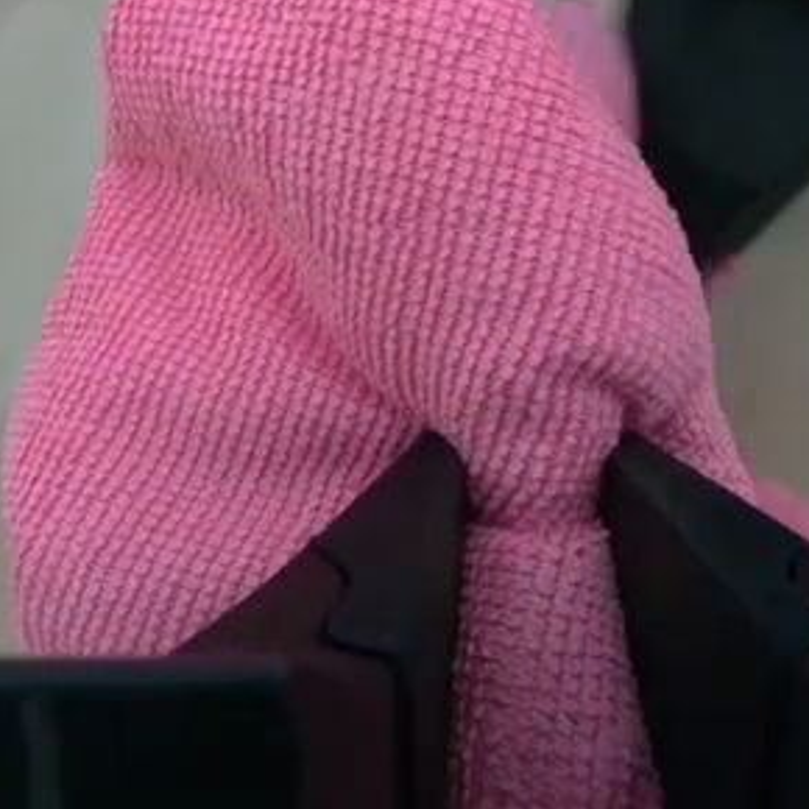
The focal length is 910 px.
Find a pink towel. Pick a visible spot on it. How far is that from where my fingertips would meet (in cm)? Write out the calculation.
Where the fingertips would meet: pixel (534, 476), depth ~ 11.0 cm
Pink towel: pixel (383, 263), depth ~ 9.8 cm
Ahead = object depth - fingertip depth = 9.8 - 11.0 = -1.2 cm
Right of the fingertips ~ -1.7 cm
Down from the fingertips ~ -2.5 cm
Straight-line distance = sqrt(ahead**2 + right**2 + down**2) = sqrt((-1.2)**2 + (-1.7)**2 + (-2.5)**2) = 3.3 cm
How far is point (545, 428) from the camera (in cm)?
9.4
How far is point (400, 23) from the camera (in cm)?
9.8
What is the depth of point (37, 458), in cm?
11.3
